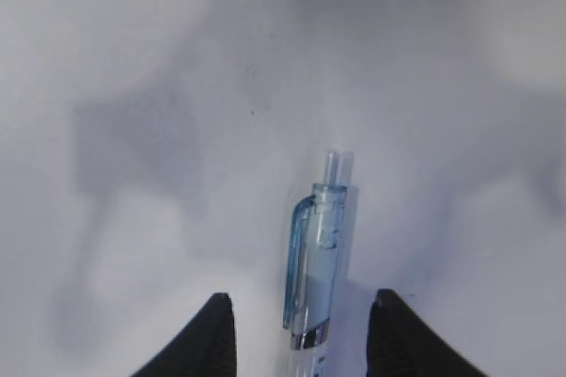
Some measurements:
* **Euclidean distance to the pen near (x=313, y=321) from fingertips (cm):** 3
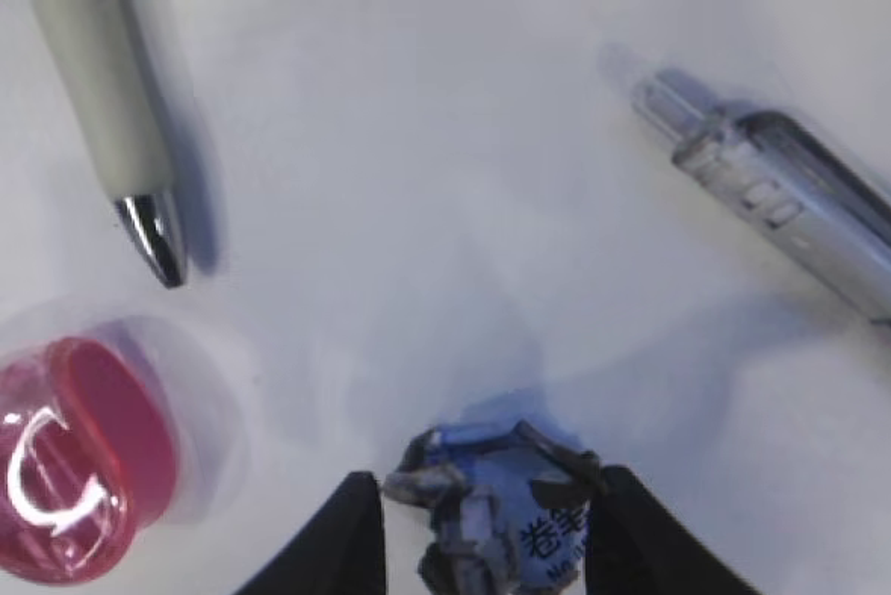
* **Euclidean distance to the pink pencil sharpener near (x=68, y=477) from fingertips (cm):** 7
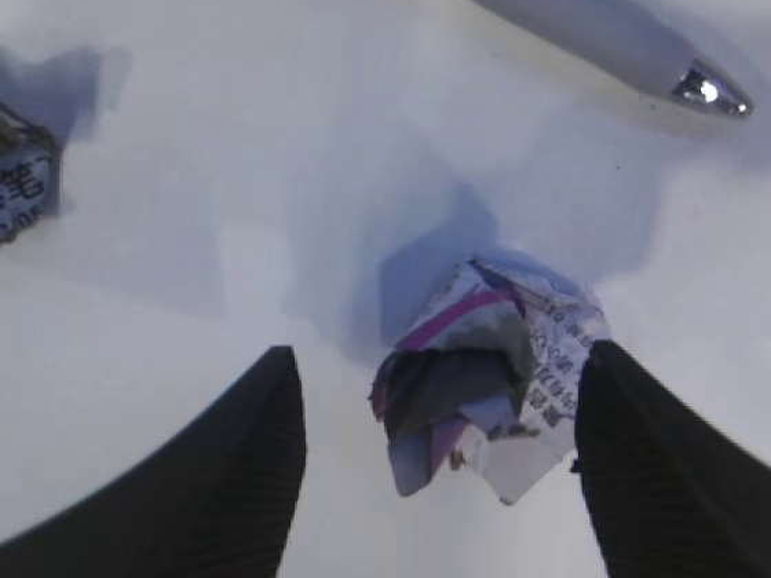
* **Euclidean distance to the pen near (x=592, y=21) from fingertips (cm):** 6
